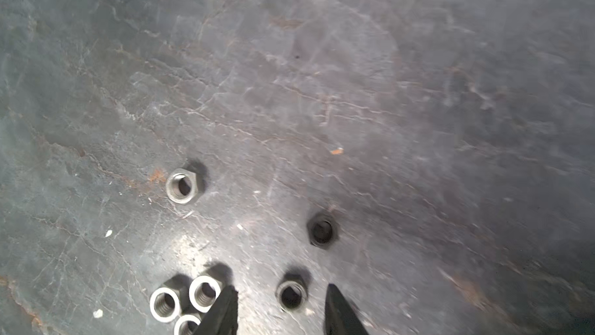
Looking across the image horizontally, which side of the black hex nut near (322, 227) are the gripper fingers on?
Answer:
left
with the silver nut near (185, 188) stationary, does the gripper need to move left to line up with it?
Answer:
Yep.
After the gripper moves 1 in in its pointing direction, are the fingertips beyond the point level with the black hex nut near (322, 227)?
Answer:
Nope.
